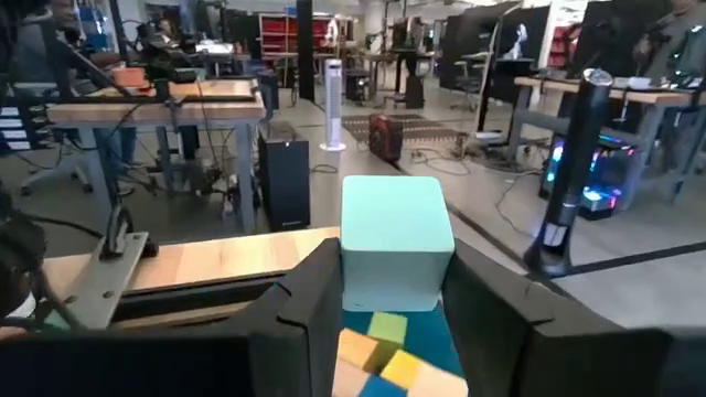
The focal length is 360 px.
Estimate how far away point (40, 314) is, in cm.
28.3
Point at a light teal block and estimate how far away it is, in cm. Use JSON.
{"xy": [395, 224], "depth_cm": 9.9}
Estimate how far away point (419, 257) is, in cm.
9.5
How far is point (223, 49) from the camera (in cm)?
244.7
